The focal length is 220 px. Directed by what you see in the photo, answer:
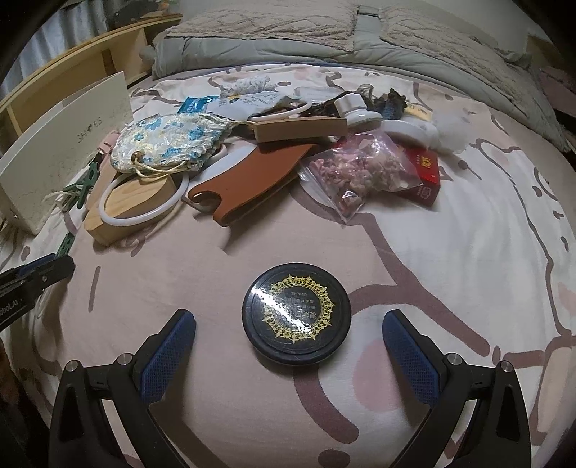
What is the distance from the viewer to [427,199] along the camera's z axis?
0.140m

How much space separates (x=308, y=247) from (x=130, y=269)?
0.119 m

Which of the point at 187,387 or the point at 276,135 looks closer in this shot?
the point at 187,387

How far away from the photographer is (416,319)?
99 mm

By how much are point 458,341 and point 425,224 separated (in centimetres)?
8.2

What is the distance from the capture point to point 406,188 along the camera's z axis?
0.135m

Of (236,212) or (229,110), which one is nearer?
(236,212)

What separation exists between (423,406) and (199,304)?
127 millimetres

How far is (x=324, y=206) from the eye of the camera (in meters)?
0.147

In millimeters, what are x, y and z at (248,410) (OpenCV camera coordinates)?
(-18, 73, 79)

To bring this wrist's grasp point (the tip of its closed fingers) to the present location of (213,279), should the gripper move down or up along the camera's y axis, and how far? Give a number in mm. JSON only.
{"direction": "up", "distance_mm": 19}

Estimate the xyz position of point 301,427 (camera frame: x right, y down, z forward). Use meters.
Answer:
(0.005, 0.078, 0.074)

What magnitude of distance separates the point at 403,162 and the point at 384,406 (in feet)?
0.479

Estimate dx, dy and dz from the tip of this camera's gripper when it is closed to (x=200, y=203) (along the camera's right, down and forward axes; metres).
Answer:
(-0.063, -0.067, 0.014)

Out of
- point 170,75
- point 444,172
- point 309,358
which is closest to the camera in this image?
point 309,358

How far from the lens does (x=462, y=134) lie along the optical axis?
15.0 cm

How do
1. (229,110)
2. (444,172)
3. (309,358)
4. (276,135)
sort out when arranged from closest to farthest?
(309,358) < (276,135) < (444,172) < (229,110)

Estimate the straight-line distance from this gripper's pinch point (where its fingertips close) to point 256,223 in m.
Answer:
0.057

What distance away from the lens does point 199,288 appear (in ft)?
0.372

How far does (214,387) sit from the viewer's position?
0.278 feet

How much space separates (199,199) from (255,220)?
0.039 meters

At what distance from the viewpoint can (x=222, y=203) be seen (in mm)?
119

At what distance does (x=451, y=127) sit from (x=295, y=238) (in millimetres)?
198

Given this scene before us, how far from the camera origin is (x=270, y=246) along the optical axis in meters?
0.128

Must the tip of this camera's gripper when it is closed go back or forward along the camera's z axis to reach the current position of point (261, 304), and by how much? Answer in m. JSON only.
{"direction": "back", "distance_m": 0.036}

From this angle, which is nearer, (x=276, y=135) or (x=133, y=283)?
(x=133, y=283)

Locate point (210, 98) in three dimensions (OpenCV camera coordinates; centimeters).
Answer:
(-11.6, -22.0, 25.8)
